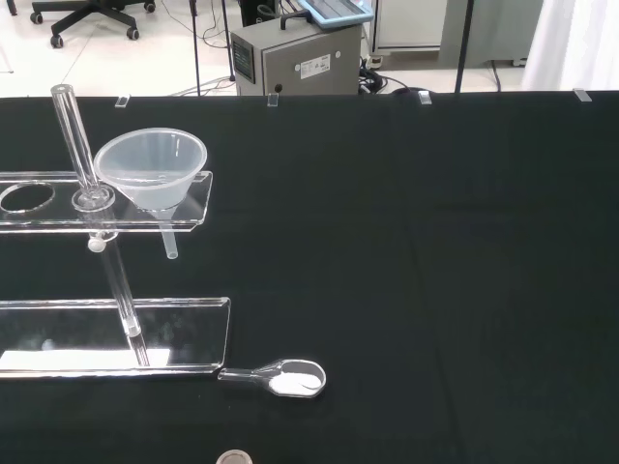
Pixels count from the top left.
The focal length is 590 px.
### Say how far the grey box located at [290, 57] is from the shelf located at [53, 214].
~1.381 m.

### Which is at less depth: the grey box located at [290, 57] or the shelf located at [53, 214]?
The shelf.

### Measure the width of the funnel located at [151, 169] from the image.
~0.077 m.

